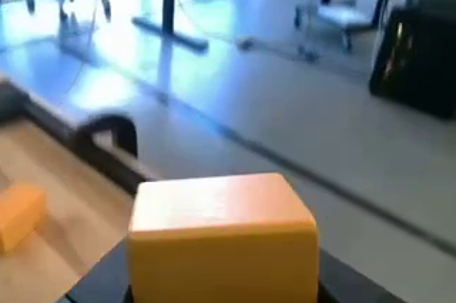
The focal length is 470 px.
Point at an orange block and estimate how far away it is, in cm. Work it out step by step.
Location: (221, 273)
Edge pixels: (131, 282), (318, 273)
Size in the image = √((318 − 131)² + (282 − 273)²) = 187 px
Actual size ≈ 3.1 cm
Distance = focal length × actual size ÷ size in the image = 470 × 3.1 ÷ 187 = 7.8 cm
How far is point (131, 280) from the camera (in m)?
0.078
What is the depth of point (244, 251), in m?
0.075
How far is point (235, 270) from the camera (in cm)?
7.6
